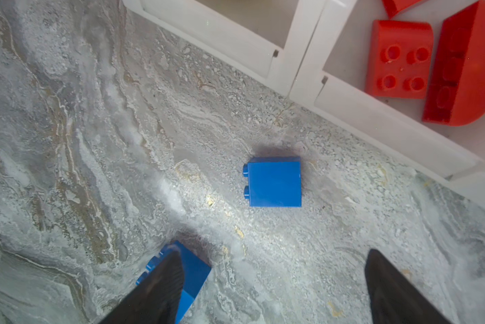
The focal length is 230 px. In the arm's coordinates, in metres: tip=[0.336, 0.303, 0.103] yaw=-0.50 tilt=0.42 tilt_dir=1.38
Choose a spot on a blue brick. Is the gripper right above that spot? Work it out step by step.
Blue brick: at (273, 189)
Going straight down, the gripper lands at: (283, 200)
Error right in the picture ≈ -0.007 m
Error up in the picture ≈ 0.008 m
Picture right, in the arm's axes = (cos(yaw), sin(yaw)) = (cos(-0.50), sin(-0.50)) = (0.878, -0.479)
Picture up, in the arm's axes = (-sin(yaw), cos(yaw)) = (0.479, 0.878)
Move = error right * picture right + error up * picture up = -0.007 * (0.878, -0.479) + 0.008 * (0.479, 0.878) = (-0.002, 0.010) m
Goal = tip + move = (0.336, 0.303) + (-0.002, 0.010) = (0.334, 0.313) m
Distance to move = sqrt((-0.002)^2 + 0.010^2) = 0.010 m
Lined up (within 0.02 m)? 0.010 < 0.02, so yes
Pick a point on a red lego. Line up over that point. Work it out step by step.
Red lego: at (473, 44)
Going straight down, the gripper lands at: (283, 200)
Error right in the picture ≈ 0.104 m
Error up in the picture ≈ 0.092 m
Picture right, in the arm's axes = (cos(yaw), sin(yaw)) = (cos(-0.50), sin(-0.50)) = (0.878, -0.479)
Picture up, in the arm's axes = (-sin(yaw), cos(yaw)) = (0.479, 0.878)
Move = error right * picture right + error up * picture up = 0.104 * (0.878, -0.479) + 0.092 * (0.479, 0.878) = (0.135, 0.031) m
Goal = tip + move = (0.336, 0.303) + (0.135, 0.031) = (0.471, 0.334) m
Distance to move = sqrt(0.135^2 + 0.031^2) = 0.139 m
Already lined up (within 0.02 m)? 0.139 >= 0.02, so no
